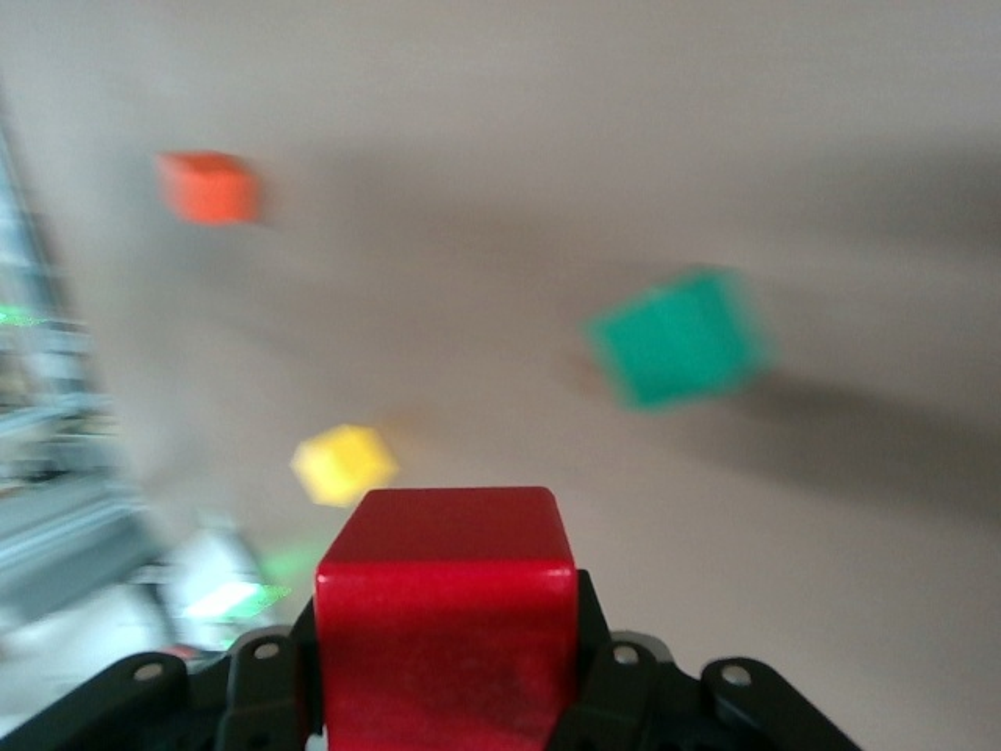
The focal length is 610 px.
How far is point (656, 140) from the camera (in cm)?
28.7
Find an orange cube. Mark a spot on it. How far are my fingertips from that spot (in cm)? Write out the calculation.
Where the fingertips would meet: pixel (464, 598), depth ≈ 16.4 cm
Orange cube: pixel (210, 188), depth ≈ 56.0 cm
Ahead = object depth − fingertip depth = 56.0 − 16.4 = 39.6 cm
Right of the fingertips ≈ -26.3 cm
Down from the fingertips ≈ -23.6 cm
Distance = √(ahead² + right² + down²) = √(39.6² + (-26.3)² + (-23.6)²) = 53.1 cm
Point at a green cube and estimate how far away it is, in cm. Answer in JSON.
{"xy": [682, 340], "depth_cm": 25.2}
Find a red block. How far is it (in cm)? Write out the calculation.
Location: (446, 601)
Opposite edges: (316, 619), (576, 619)
Apparent size = 576 − 316 = 260 px
Real size ≈ 5.2 cm
Depth = focal length × real size ÷ apparent size = 610 × 5.2 ÷ 260 = 12.2 cm
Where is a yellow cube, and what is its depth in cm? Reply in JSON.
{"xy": [341, 462], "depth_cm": 54.7}
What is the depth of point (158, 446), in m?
1.128
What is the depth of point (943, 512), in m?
0.254
